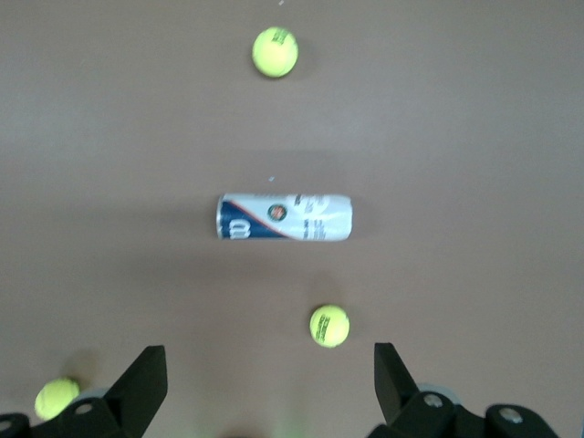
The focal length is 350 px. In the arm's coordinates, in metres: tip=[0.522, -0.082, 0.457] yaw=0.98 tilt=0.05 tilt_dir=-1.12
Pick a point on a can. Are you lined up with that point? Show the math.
Can: at (301, 216)
Where the gripper would land: (290, 219)
Gap right in the image ≈ 0.017 m
Gap up in the image ≈ 0.004 m
Image right, in the arm's axes = (cos(yaw), sin(yaw)) = (cos(0.98), sin(0.98)) = (0.557, 0.830)
Image up, in the arm's axes = (-sin(yaw), cos(yaw)) = (-0.830, 0.557)
Move = gap right × image right + gap up × image up = 0.017 × (0.557, 0.830) + 0.004 × (-0.830, 0.557) = (0.006, 0.016) m
New position = tip + move = (0.522, -0.082) + (0.006, 0.016) = (0.528, -0.066) m
Distance to move = √(0.006² + 0.016²) = 0.017 m
Lined up (within 0.02 m)? 0.017 < 0.02, so yes
